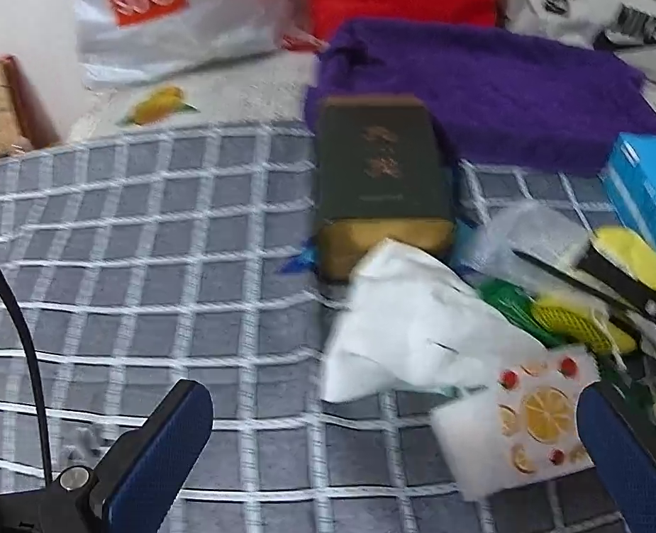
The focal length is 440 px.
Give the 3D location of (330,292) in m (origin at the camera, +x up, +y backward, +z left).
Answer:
(-0.016, -0.272, -0.001)

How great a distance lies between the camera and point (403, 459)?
0.210 m

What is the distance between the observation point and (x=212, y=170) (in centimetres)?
33.3

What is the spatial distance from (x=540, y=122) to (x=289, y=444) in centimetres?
35.3

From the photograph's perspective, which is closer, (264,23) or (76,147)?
(76,147)

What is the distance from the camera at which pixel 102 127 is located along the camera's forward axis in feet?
1.316

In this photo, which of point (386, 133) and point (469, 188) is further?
point (469, 188)

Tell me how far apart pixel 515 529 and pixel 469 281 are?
0.511ft

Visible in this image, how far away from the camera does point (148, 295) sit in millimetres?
278

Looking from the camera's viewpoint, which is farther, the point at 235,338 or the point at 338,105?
the point at 338,105

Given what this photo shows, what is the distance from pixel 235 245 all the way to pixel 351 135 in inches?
4.22

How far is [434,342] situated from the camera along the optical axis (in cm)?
20.6

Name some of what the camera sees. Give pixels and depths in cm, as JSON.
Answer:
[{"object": "dark green box", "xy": [381, 185], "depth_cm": 24.0}, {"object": "purple towel", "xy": [488, 86], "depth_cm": 39.9}, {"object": "bedspread", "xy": [154, 264], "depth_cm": 29.2}, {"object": "white crumpled cloth", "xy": [416, 320], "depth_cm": 20.9}, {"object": "fruit-print packet", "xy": [526, 419], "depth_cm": 18.4}]

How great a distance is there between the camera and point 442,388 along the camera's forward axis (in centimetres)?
21.6

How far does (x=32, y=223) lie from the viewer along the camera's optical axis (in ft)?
1.052

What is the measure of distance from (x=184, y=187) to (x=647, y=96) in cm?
54.6

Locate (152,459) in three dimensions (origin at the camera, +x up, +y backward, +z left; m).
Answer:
(-0.041, -0.082, 0.039)

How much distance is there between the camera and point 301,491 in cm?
19.8
